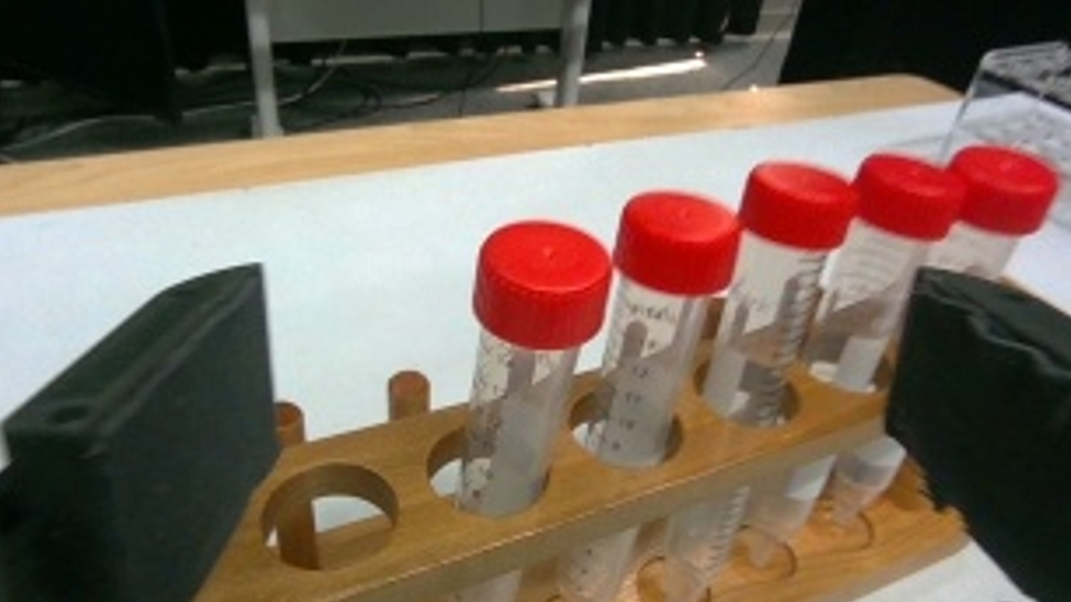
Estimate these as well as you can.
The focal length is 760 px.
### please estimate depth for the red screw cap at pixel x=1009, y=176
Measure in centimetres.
15.4

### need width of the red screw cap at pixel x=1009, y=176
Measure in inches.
0.7

